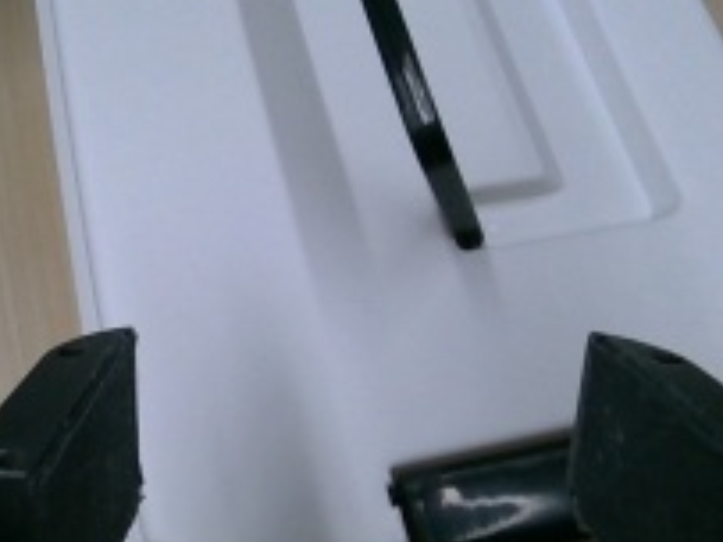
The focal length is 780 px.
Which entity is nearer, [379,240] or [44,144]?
[379,240]

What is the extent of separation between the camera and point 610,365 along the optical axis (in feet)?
0.31

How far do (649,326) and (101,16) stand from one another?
153 mm

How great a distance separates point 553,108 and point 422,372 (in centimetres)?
8.5

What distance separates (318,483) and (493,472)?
0.04 meters

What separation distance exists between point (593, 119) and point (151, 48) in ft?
0.38

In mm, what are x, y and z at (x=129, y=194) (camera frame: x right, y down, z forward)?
(-54, -18, 176)

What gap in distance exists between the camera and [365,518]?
0.503 feet

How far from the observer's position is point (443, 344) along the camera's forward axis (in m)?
0.17

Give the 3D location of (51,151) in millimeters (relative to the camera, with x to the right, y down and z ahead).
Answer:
(-140, -54, 342)

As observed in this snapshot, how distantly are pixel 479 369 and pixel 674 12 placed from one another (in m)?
0.12

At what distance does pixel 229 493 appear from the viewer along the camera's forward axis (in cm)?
15.2

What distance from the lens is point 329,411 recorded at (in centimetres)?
16.1

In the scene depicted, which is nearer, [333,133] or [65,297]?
[333,133]

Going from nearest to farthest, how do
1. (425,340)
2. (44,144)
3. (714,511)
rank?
(714,511) < (425,340) < (44,144)

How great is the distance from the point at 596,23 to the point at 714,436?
170mm

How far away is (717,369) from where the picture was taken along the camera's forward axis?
0.18 metres

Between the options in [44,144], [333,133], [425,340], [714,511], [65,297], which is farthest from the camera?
[44,144]

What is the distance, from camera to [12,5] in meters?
0.37

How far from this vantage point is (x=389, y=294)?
175 millimetres

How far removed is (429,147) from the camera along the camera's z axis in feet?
0.52

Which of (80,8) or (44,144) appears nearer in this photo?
(80,8)

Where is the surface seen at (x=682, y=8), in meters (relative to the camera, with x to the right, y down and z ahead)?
(0.088, -0.072, 0.229)
